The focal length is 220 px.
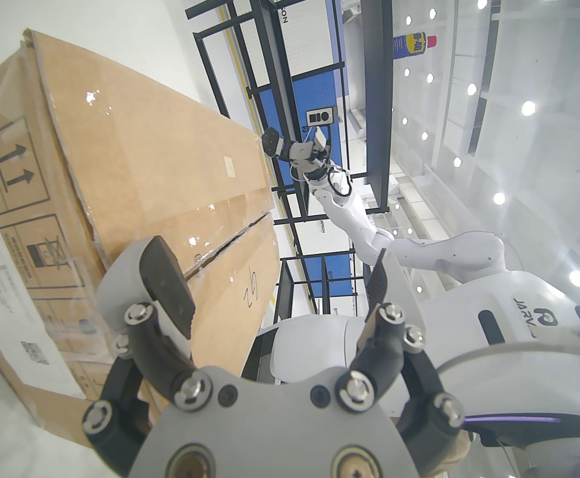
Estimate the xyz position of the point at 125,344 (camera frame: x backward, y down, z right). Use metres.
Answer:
(-0.072, 0.035, -0.052)

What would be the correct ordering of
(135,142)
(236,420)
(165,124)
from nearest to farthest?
(236,420) < (135,142) < (165,124)

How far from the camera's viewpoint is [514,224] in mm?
3381

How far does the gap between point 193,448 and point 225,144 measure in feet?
0.743

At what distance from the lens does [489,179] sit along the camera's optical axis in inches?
149.31

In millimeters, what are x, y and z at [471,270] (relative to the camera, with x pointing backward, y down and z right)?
(-502, 67, 473)

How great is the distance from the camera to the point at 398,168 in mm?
5398

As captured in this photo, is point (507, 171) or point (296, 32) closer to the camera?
point (296, 32)

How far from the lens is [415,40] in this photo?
616 millimetres

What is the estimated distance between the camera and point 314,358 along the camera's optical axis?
0.495 metres

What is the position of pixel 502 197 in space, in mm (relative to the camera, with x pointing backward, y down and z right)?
(-3566, -799, 3984)

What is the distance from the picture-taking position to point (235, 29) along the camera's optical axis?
85.79 inches

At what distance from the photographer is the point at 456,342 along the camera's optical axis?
1.180 ft

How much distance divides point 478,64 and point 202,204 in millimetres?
5526

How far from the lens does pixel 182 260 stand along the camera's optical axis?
0.132 meters

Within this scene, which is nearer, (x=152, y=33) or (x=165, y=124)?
(x=165, y=124)

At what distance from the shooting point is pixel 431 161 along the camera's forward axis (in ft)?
16.120

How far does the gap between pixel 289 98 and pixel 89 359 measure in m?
1.141

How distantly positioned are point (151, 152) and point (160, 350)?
101 mm

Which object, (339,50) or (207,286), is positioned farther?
(339,50)

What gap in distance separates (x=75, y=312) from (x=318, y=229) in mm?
3796

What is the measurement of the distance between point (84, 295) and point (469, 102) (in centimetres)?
572.8

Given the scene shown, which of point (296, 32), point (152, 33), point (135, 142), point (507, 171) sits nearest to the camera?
point (135, 142)
